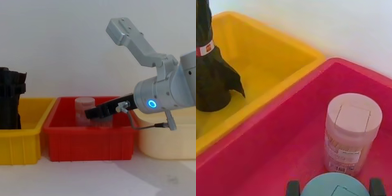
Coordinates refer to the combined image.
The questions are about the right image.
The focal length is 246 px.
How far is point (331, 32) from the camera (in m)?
0.293
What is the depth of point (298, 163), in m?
0.272
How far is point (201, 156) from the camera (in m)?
0.191
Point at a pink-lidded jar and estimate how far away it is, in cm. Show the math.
Position in the image: (352, 131)
Edge pixels: (325, 128), (374, 139)
Size in the image = sqrt((374 - 325)^2 + (139 - 128)^2) = 50 px
Physical size ≈ 4.5 cm
Distance from the camera = focal length * physical size / size in the image = 246 * 4.5 / 50 = 22.1 cm
